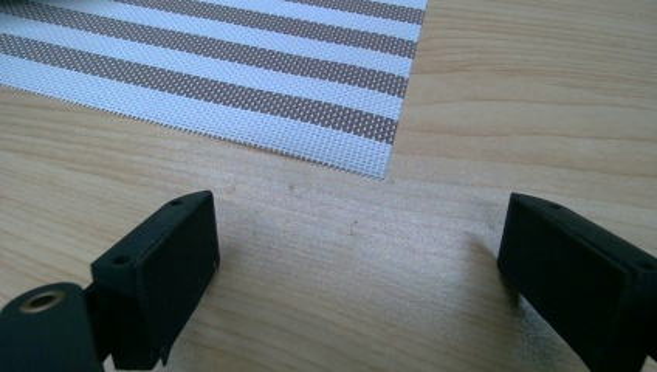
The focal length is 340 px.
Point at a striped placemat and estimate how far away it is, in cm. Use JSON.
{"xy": [275, 75], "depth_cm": 13.7}
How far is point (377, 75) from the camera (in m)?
0.14
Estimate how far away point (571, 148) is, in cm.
12.2
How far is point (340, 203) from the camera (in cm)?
11.1
